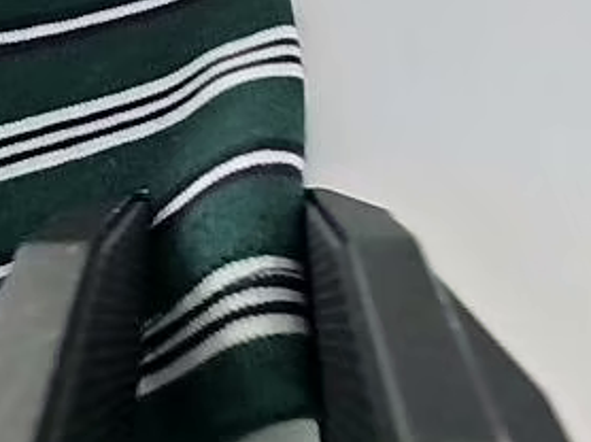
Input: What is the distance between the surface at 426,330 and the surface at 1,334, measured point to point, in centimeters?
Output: approx. 4.2 cm
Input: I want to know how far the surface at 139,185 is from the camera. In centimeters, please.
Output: approx. 10.1 cm
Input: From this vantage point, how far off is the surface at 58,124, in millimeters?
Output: approx. 104 mm
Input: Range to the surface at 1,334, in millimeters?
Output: approx. 63 mm
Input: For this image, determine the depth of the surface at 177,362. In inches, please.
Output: approx. 3.5 in
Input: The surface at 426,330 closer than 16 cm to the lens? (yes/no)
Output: yes
